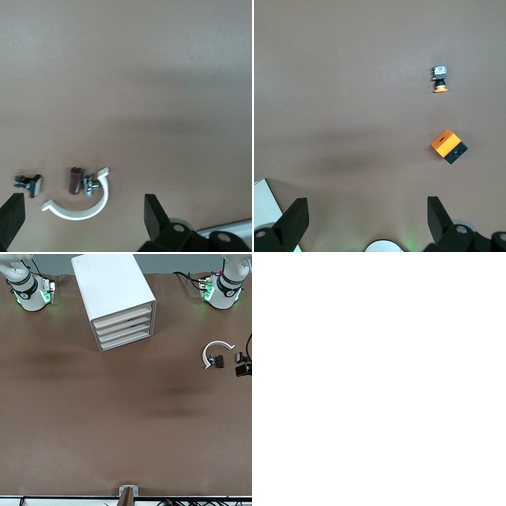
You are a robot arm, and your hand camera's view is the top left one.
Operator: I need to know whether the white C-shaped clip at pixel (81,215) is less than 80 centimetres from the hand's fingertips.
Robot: Yes
